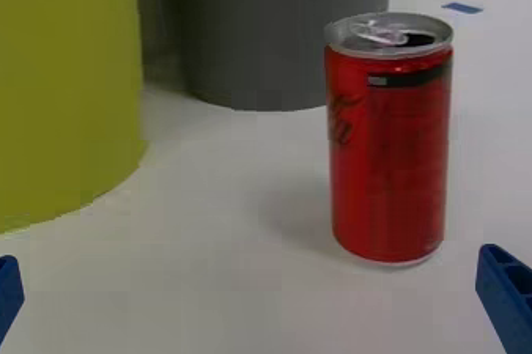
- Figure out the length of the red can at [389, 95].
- 110 mm
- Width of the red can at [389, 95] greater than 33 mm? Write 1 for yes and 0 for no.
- 1
